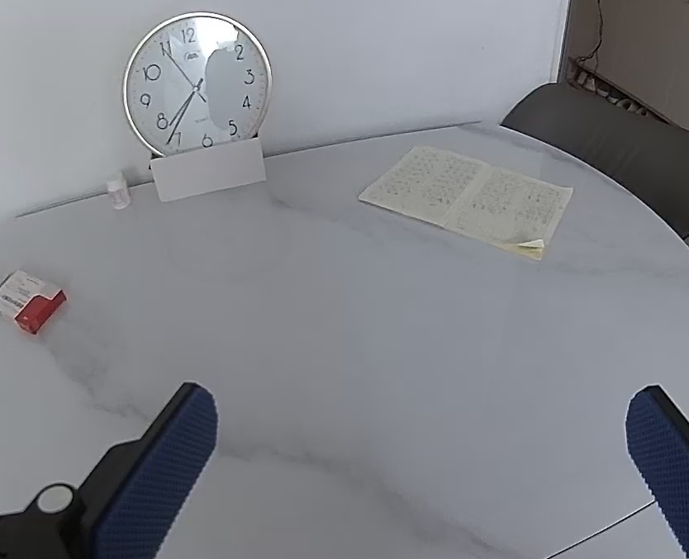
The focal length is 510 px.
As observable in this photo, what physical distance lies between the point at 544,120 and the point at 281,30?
0.570 m

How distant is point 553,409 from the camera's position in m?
0.512

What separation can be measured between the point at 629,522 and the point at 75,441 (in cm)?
60.5

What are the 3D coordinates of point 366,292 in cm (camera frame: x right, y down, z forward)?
(2.8, 1.7, 66.5)

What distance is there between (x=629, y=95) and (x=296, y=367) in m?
2.369

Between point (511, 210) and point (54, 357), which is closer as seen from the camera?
point (54, 357)

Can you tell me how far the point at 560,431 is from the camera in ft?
1.616

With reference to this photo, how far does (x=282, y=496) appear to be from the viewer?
1.542 feet

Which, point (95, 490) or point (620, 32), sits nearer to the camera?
point (95, 490)

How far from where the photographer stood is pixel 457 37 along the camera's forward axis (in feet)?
2.926

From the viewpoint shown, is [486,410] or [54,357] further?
[54,357]

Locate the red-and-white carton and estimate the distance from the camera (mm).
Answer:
(27, 303), 658 mm

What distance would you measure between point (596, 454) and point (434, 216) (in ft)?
1.431

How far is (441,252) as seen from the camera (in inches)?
28.10

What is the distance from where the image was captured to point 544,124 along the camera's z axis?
97.3 cm

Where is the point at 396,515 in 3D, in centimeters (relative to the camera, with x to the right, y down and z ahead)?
(4.4, 22.5, 44.7)

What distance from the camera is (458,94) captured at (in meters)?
0.979

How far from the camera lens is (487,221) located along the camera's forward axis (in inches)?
29.80
